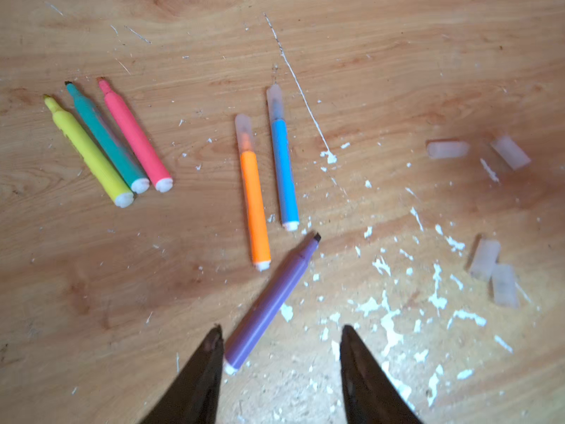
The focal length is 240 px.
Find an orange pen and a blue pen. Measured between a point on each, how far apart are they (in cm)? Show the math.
Orange pen: pixel (260, 246), depth ≈ 20.0 cm
Blue pen: pixel (274, 94), depth ≈ 23.6 cm
Gap across the image ≈ 13.5 cm
Depth gap = 23.6 − 20.0 = 3.6 cm
Total distance = √(gap across the image² + depth gap²) = √(13.5² + 3.6²) = 14.0 cm
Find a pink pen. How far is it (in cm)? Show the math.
Position in the image: (123, 117)
Edge pixels: (99, 77), (168, 191)
Span in pixels = √((168 − 99)² + (191 − 77)²) = 133 px
Real span ≈ 12.2 cm
Distance = focal length × real span ÷ span in pixels = 240 × 12.2 ÷ 133 = 22.0 cm
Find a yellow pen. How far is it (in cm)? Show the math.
Position in the image: (119, 192)
Edge pixels: (45, 95), (128, 205)
Span in pixels = √((128 − 45)² + (205 − 95)²) = 138 px
Real span ≈ 12.3 cm
Distance = focal length × real span ÷ span in pixels = 240 × 12.3 ÷ 138 = 21.4 cm
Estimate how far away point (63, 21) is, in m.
0.243
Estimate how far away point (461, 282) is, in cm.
22.4
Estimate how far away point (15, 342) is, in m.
0.180
